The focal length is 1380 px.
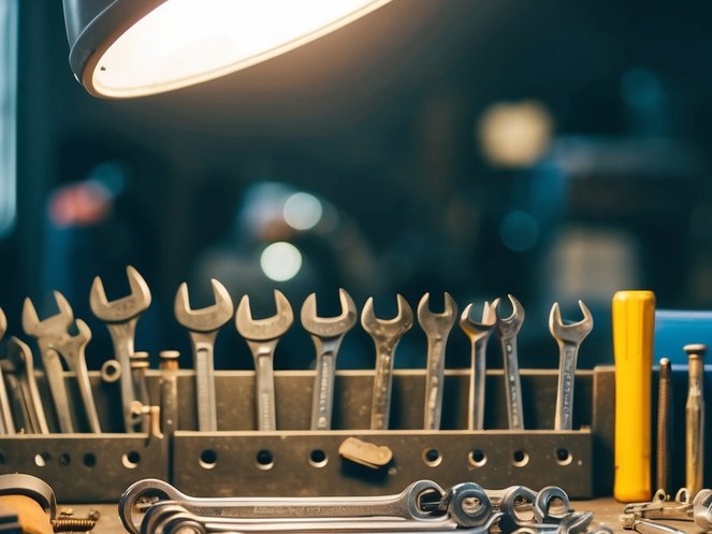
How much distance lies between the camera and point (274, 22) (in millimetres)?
1524

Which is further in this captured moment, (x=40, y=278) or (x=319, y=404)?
(x=40, y=278)

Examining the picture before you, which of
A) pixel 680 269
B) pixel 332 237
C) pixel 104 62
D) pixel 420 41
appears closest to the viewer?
pixel 104 62

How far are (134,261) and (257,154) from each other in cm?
244

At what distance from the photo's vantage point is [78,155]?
609 centimetres

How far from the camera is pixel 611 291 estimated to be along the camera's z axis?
18.3 ft

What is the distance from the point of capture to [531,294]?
18.6 feet

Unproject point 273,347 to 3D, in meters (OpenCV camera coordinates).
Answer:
(-0.10, 0.09, 1.60)

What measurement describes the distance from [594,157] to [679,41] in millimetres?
1760

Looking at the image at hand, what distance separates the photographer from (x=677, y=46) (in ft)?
23.3

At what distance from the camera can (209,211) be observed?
632cm

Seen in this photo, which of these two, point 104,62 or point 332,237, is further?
point 332,237

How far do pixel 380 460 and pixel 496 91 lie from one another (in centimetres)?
562

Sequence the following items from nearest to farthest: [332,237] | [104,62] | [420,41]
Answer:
[104,62] < [332,237] < [420,41]

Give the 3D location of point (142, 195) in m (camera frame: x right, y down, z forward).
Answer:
(-0.96, -0.32, 6.29)

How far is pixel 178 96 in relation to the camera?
21.6ft

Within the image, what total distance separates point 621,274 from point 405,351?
104 centimetres

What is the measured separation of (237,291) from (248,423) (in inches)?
75.2

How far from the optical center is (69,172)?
19.7ft

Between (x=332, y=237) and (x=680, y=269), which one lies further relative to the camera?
(x=680, y=269)

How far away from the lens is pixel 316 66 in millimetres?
6718

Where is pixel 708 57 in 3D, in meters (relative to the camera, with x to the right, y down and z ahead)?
(1.81, -1.08, 7.10)

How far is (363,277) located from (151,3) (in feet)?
10.1
